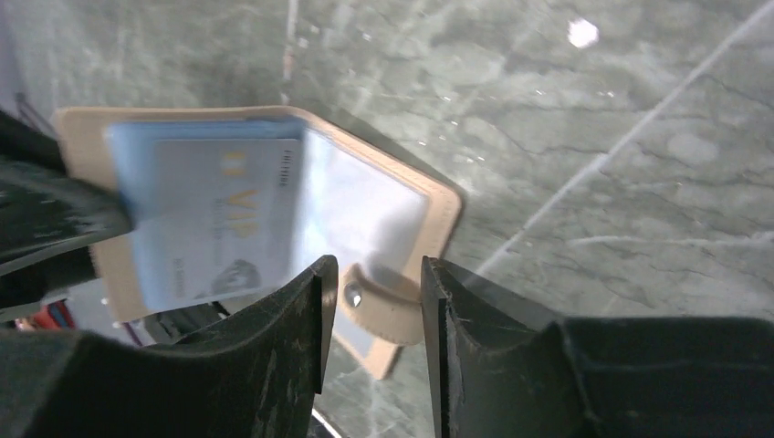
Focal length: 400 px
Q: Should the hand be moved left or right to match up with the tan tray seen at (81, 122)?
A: left
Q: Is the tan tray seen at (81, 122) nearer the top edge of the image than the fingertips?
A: yes
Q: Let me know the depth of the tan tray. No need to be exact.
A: about 0.13 m
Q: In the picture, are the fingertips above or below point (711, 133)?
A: below
